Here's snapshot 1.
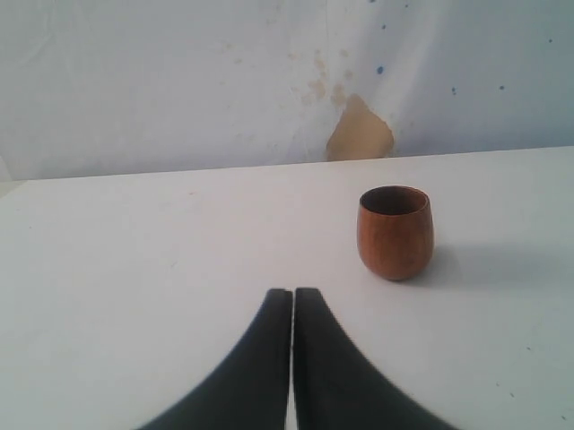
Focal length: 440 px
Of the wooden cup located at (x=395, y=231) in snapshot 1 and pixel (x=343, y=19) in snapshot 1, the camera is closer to the wooden cup located at (x=395, y=231) in snapshot 1.
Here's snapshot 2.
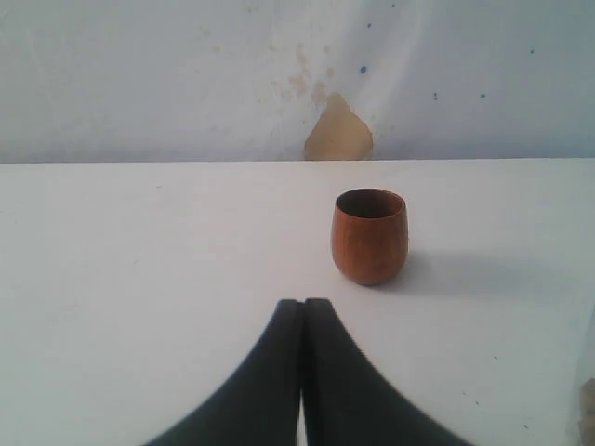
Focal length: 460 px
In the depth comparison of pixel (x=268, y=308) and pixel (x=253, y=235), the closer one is pixel (x=268, y=308).
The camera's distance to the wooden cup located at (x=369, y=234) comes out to 0.410 m.
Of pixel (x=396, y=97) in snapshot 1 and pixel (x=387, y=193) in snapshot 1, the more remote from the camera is pixel (x=396, y=97) in snapshot 1.
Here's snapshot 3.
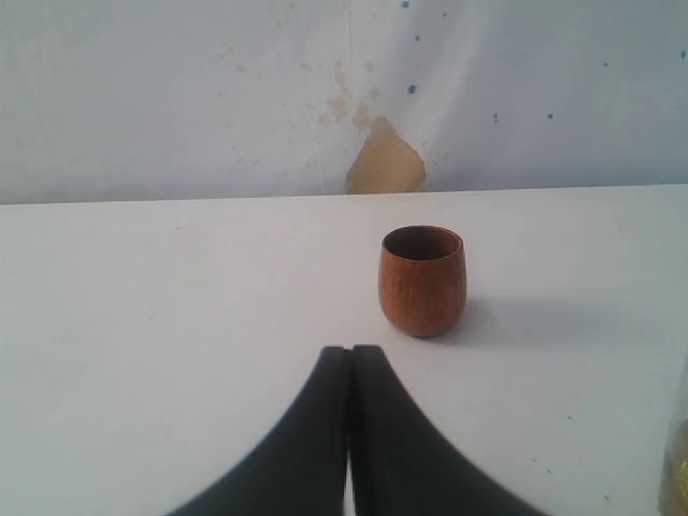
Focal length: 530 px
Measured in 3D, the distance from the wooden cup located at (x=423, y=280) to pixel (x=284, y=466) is 0.343 m.
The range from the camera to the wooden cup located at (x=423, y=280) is 0.406 m.
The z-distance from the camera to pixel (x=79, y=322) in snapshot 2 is 0.406 m.
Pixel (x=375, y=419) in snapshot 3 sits 0.084 m from the camera.
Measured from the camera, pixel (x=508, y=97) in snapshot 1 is 0.702 m away.
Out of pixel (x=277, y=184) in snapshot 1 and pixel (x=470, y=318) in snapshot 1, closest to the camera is pixel (x=470, y=318) in snapshot 1.
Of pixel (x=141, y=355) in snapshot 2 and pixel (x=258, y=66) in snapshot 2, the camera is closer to pixel (x=141, y=355) in snapshot 2.
